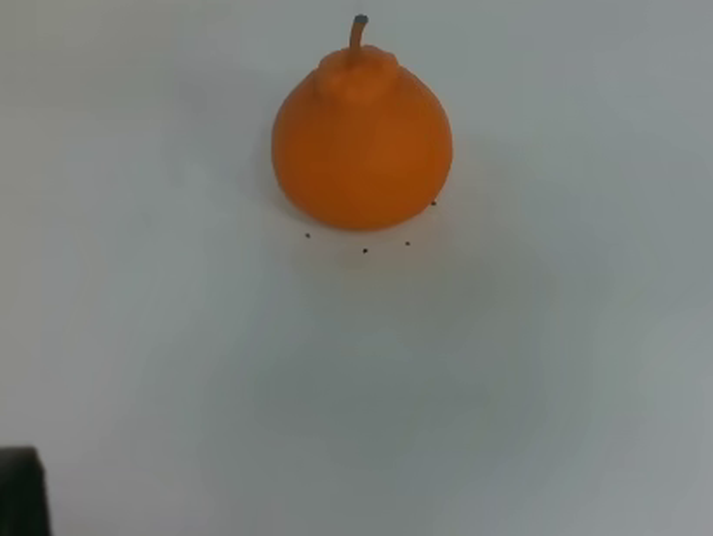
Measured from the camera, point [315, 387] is 44.8 cm away.
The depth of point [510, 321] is 46.9 cm.
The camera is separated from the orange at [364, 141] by 46.2 cm.
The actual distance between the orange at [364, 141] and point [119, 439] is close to 16.1 cm.
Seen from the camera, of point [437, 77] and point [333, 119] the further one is point [437, 77].
